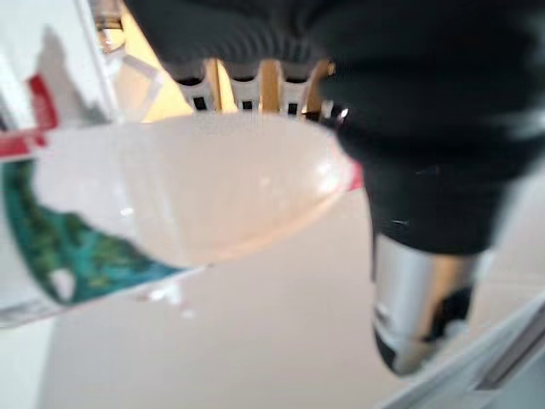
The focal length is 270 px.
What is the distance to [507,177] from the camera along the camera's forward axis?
56 millimetres

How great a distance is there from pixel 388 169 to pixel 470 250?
30 mm

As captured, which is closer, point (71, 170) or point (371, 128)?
point (371, 128)

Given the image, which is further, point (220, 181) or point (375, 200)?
point (220, 181)

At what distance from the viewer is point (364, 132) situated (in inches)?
2.49

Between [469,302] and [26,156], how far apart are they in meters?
0.140

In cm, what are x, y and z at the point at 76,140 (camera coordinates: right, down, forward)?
(-6.5, -2.6, 8.6)

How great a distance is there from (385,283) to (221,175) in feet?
0.226

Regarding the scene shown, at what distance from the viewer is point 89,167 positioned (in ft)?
0.285

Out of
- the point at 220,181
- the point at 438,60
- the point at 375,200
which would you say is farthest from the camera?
the point at 220,181

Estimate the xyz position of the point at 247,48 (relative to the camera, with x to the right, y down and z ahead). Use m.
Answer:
(-0.009, -0.049, 0.076)

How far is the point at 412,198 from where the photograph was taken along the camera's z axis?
6.5 centimetres

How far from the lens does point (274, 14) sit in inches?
2.40

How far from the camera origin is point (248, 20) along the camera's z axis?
0.216ft

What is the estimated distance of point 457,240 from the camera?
0.067m

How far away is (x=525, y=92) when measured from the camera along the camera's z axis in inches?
1.82

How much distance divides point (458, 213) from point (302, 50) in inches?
2.24

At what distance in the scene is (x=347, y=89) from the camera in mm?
60

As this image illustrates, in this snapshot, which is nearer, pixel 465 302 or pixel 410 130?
pixel 410 130

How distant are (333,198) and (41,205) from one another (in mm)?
104

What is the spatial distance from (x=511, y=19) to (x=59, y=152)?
11.4 centimetres

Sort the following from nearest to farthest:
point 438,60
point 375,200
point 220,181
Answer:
point 438,60 < point 375,200 < point 220,181

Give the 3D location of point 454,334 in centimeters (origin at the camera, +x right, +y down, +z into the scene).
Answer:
(5.4, 3.5, 8.2)
